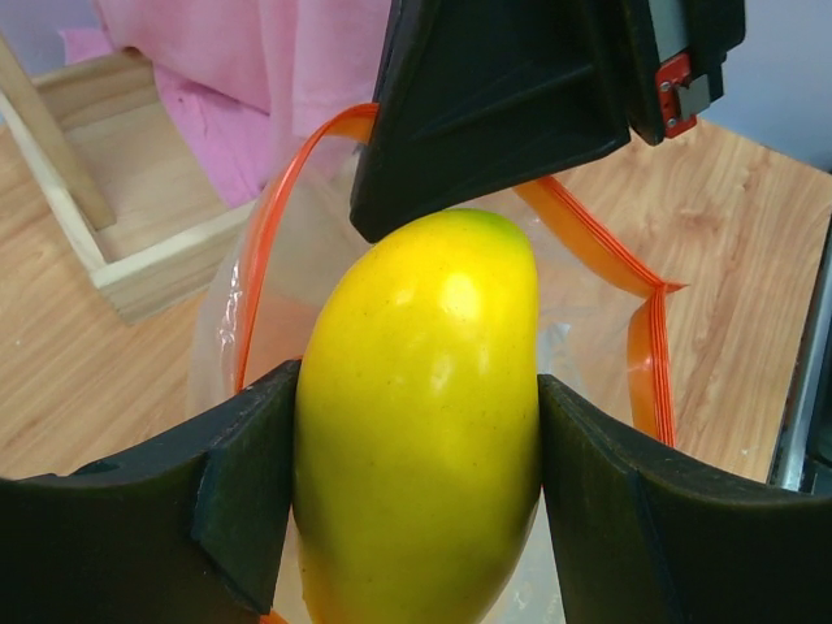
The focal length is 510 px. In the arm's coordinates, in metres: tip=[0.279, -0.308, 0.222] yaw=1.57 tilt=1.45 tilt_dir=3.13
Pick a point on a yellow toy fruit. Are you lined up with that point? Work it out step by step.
Yellow toy fruit: at (417, 445)
Spot straight below the gripper: (421, 379)
Gap right in the picture ≈ -0.003 m
Gap up in the picture ≈ -0.031 m
Picture right, in the arm's axes = (cos(yaw), sin(yaw)) = (cos(1.57), sin(1.57)) = (0.001, 1.000)
Picture up, in the arm's axes = (-sin(yaw), cos(yaw)) = (-1.000, 0.001)
Move = gap right × picture right + gap up × picture up = -0.003 × (0.001, 1.000) + (-0.031) × (-1.000, 0.001) = (0.031, -0.003) m
Target = tip + move = (0.279, -0.308) + (0.031, -0.003) = (0.310, -0.311) m
Length of the move = √(0.031² + (-0.003)²) = 0.031 m
Lined up (within 0.02 m)? 0.031 ≥ 0.02, so no
